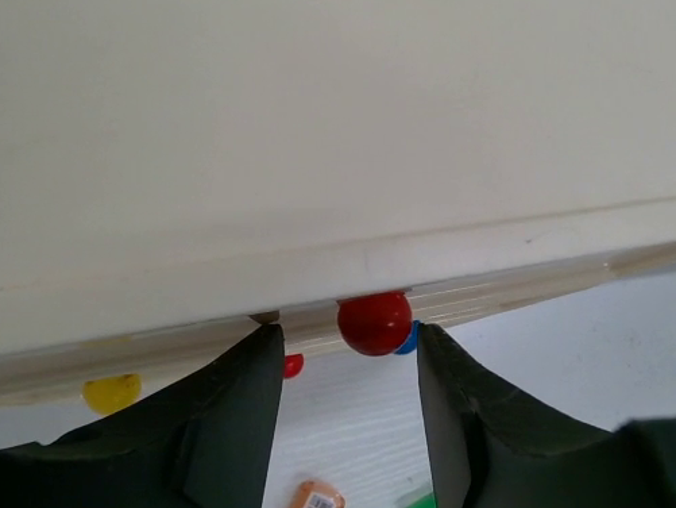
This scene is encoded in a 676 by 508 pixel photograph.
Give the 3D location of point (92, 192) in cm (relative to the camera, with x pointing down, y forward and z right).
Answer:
(-1.0, 9.1, -4.1)

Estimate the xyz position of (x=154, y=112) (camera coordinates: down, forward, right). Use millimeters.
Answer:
(-25, 97, -33)

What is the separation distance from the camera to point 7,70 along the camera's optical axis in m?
0.093

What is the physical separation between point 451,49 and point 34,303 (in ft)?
0.310

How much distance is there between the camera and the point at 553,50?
122mm

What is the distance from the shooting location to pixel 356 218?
100mm

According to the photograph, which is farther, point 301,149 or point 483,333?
point 483,333

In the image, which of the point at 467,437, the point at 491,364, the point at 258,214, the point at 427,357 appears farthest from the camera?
the point at 491,364

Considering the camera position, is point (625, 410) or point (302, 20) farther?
point (625, 410)

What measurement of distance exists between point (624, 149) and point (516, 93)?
0.029 meters

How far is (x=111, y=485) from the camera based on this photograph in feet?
0.174

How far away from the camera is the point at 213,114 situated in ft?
0.326

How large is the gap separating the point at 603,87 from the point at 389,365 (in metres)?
0.245

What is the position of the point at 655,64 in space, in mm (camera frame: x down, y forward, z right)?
(-47, 129, 79)

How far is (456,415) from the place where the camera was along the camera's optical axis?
3.15 inches

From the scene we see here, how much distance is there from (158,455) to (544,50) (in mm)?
115

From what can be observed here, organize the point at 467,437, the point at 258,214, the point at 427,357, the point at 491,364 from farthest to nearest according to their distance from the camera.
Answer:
the point at 491,364 > the point at 427,357 > the point at 258,214 > the point at 467,437

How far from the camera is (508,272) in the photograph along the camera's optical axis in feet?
0.362

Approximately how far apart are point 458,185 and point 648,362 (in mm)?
363

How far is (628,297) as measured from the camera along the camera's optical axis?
15.61 inches

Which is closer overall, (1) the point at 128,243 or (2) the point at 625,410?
(1) the point at 128,243

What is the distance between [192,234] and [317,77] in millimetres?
40

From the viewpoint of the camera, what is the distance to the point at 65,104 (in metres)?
0.094
